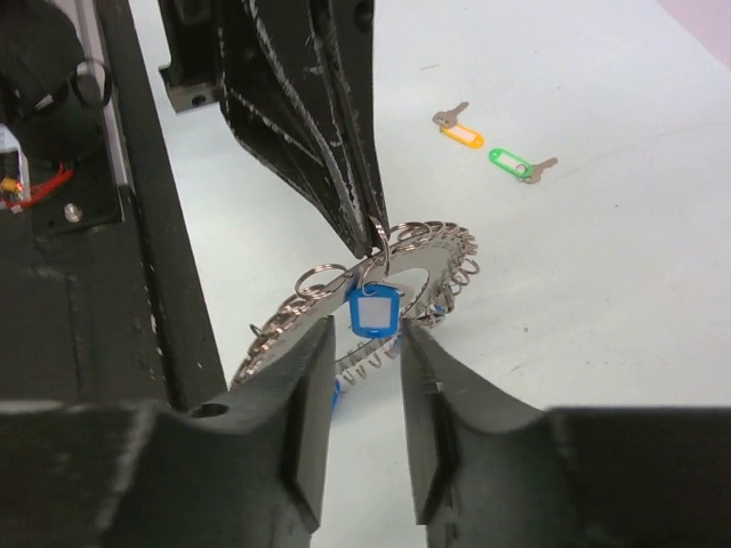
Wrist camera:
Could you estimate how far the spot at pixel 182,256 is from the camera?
That's 399 millimeters.
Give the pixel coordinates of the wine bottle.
I don't see any wine bottle in this image.
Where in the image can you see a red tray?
I don't see a red tray.
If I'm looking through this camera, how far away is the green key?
The depth is 470 millimeters.
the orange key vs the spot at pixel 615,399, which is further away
Probably the orange key.
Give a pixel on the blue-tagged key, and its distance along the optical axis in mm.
371,312, 191 millimeters
